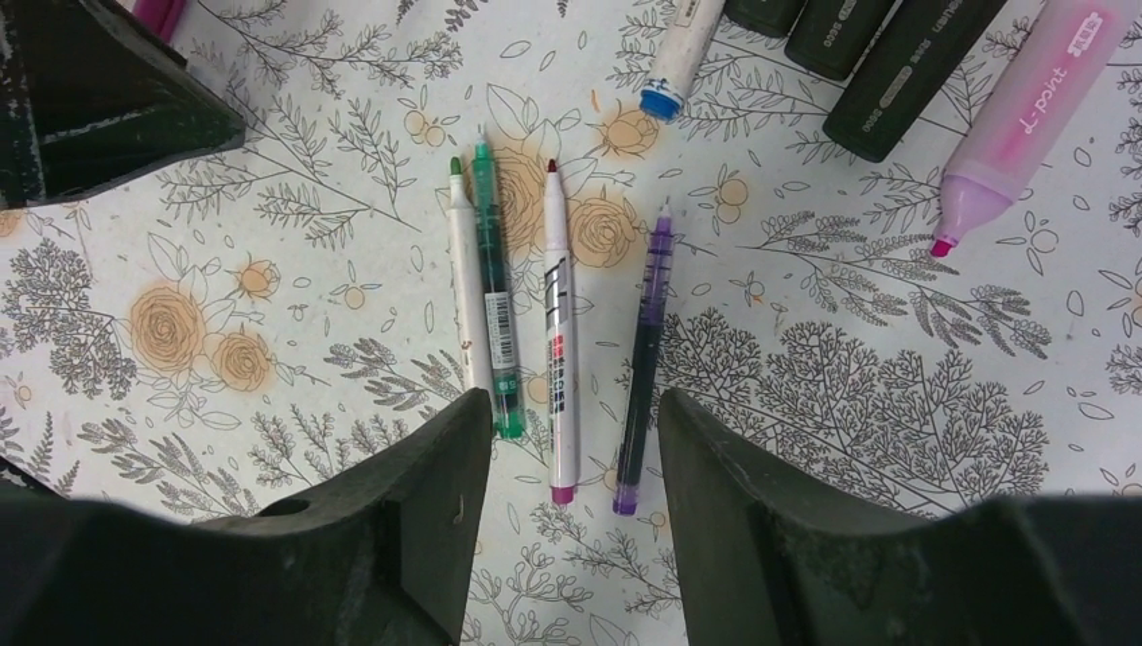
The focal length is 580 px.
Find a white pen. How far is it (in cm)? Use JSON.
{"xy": [556, 279], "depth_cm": 22.2}
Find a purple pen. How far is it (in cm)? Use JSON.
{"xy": [660, 255], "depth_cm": 21.3}
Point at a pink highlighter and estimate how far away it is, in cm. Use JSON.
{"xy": [1080, 30], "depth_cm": 17.9}
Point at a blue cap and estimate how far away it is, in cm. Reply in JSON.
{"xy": [660, 106], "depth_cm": 20.7}
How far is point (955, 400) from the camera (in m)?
0.209
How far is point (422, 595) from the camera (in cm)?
8.5
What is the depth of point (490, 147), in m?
0.230
